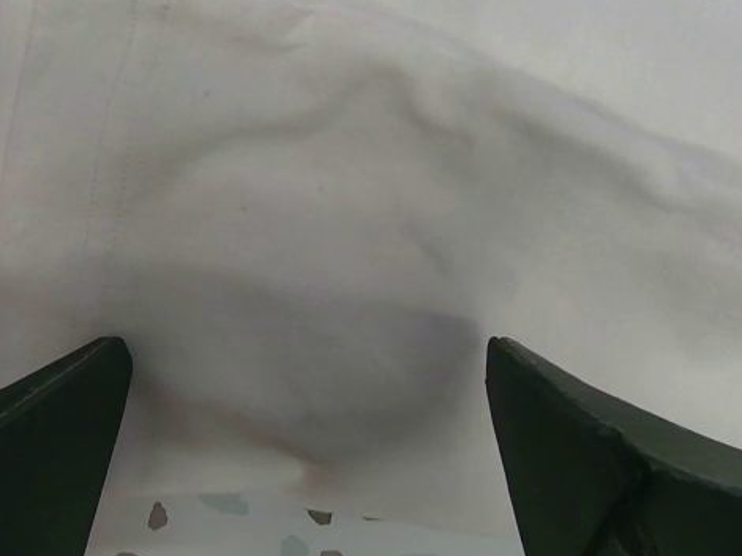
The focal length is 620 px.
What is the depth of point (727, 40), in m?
0.155
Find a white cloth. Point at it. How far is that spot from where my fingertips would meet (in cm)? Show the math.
Where the fingertips would meet: at (304, 351), depth ≈ 14.8 cm
White cloth: at (270, 182), depth ≈ 14.8 cm
Forward = object depth − fingertip depth = 14.8 − 14.8 = 0.0 cm
Right of the fingertips ≈ -0.8 cm
Down from the fingertips ≈ -4.1 cm
Distance = √(forward² + right² + down²) = √(0.0² + (-0.8)² + (-4.1)²) = 4.2 cm
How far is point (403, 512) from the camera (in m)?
0.177
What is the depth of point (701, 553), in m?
0.063
